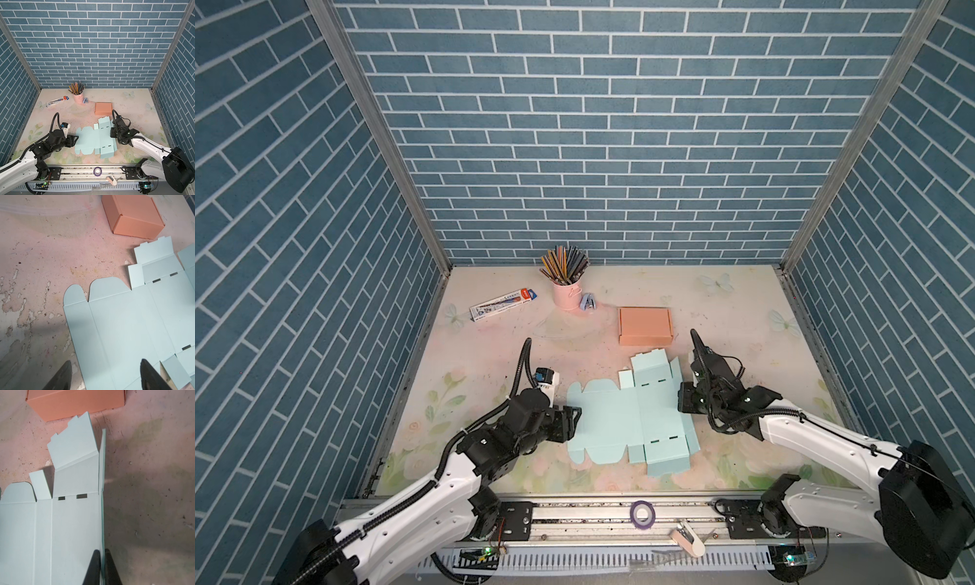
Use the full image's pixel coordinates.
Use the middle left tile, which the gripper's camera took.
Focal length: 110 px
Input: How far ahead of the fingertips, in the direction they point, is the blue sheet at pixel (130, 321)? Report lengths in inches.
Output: About 4.5 in
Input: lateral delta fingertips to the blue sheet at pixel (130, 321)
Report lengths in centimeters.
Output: Right: 5.2 cm
